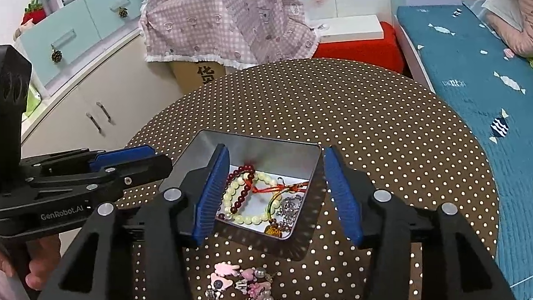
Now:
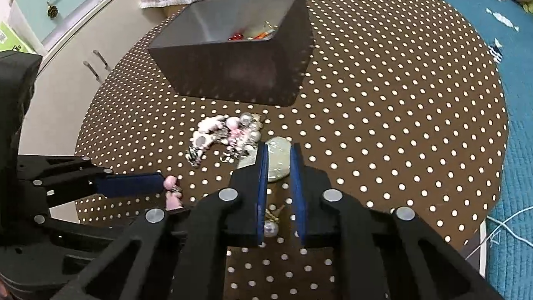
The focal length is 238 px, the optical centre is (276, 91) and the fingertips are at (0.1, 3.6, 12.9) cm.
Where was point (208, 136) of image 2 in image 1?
[224, 280]
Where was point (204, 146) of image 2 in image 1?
[221, 289]
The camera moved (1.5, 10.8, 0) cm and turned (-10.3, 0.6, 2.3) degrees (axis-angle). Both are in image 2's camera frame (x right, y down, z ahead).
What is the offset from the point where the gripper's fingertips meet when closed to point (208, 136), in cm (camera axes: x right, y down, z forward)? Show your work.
Same point in image 1: (224, 280)
Lens distortion: too large to triangulate
Depth ≈ 19.4 cm
Right of the camera ≈ -5.8 cm
Down from the camera ≈ 3.8 cm
Offset = (right, down, depth) − fingertips = (-5.8, 3.8, 19.4) − (0.1, 3.6, 12.9) = (-5.9, 0.2, 6.5) cm
Between the fingers? no
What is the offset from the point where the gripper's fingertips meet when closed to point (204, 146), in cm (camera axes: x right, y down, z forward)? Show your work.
Same point in image 1: (221, 289)
Lens distortion: too large to triangulate
Depth ≈ 18.8 cm
Right of the camera ≈ -6.0 cm
Down from the camera ≈ 4.6 cm
Offset = (right, down, depth) − fingertips = (-6.0, 4.6, 18.8) − (0.1, 3.6, 12.9) = (-6.1, 1.0, 5.9) cm
Between the fingers? no
